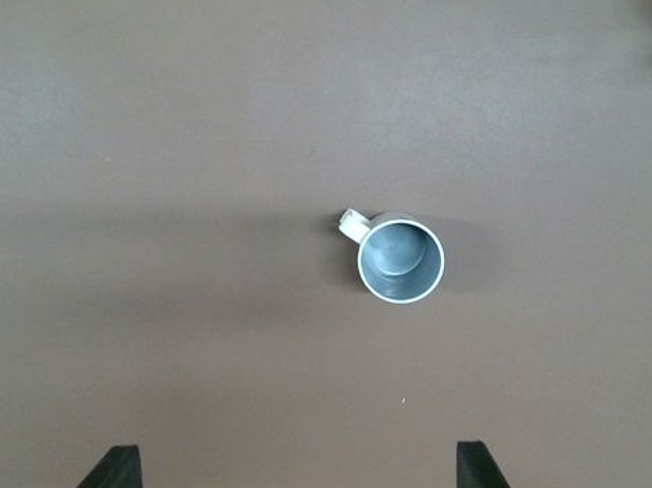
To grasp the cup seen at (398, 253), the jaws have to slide right.
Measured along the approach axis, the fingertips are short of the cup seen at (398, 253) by 436mm.
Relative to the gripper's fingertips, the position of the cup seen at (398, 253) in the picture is higher.
